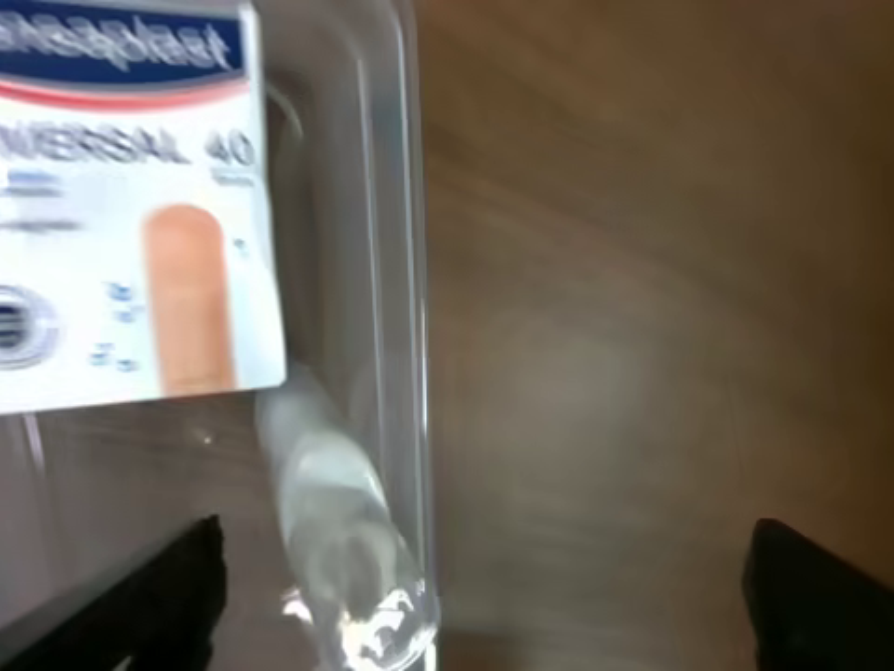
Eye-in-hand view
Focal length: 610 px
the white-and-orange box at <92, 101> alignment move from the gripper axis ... left: 0.099 m, up: 0.059 m
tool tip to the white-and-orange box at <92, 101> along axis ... 0.090 m
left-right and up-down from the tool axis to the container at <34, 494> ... left: 0.175 m, down: 0.084 m
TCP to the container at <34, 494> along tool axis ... 0.110 m
